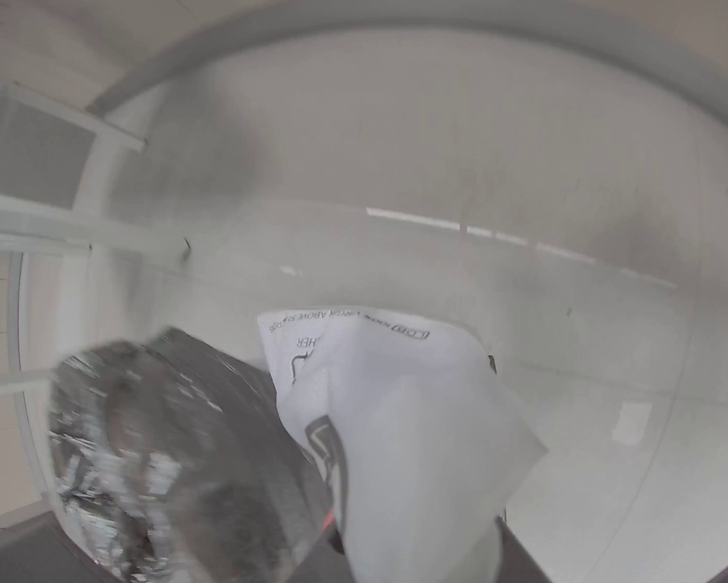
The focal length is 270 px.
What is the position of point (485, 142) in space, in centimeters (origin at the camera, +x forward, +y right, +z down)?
(27.8, 13.9, -18.0)

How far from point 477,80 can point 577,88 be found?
14.0 centimetres

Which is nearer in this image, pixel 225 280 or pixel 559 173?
pixel 559 173

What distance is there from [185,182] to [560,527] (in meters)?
0.791

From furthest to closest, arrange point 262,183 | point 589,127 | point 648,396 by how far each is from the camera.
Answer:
point 262,183 > point 589,127 > point 648,396

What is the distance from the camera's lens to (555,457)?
0.229 meters

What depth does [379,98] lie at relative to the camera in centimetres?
32.5

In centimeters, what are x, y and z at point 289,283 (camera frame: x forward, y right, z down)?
(34.7, -9.5, -1.1)

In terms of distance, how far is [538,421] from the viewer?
24.1cm

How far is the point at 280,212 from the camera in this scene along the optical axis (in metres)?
0.359

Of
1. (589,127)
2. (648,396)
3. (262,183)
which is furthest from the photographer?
(262,183)

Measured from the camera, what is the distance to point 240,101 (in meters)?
0.410

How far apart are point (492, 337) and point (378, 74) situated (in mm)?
387

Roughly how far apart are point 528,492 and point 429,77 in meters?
0.553

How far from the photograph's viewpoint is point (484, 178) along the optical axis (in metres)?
0.277

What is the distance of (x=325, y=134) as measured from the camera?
0.346 m

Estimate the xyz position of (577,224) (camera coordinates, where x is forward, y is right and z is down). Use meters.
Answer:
(0.240, 0.236, -0.081)

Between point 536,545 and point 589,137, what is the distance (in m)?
0.542

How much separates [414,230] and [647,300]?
29.3 centimetres

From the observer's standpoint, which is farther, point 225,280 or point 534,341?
point 225,280

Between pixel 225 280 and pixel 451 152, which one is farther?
pixel 225 280

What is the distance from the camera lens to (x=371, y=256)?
0.314 metres

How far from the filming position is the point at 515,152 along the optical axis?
0.267 m
